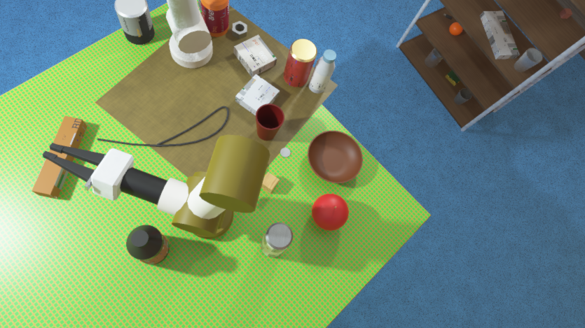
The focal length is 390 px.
What is the distance between the camera and the bowl at pixel x=335, y=157? (in centimetres) A rough figure will do.
97 centimeters
What is the distance between the camera and the box at pixel x=52, y=172? (in centimetres) A rough figure will do.
81 centimeters
What is the distance between the camera and point x=209, y=215? (in centimetres) A rough figure will do.
65 centimeters
What is the distance between the camera and the cup at pixel x=269, y=120? (in centimetres) A rough figure will do.
95 centimeters
What is the distance between the camera and point x=155, y=3? (in centimetres) A rough figure will do.
210 centimeters
